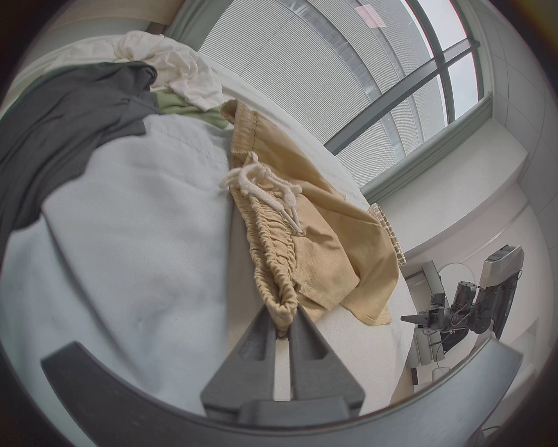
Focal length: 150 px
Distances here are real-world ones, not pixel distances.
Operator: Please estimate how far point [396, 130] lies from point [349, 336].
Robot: 180.8 cm.
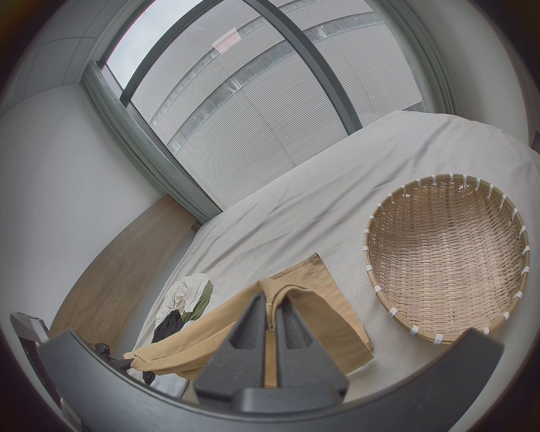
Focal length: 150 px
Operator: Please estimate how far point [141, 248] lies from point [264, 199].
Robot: 95.2 cm.
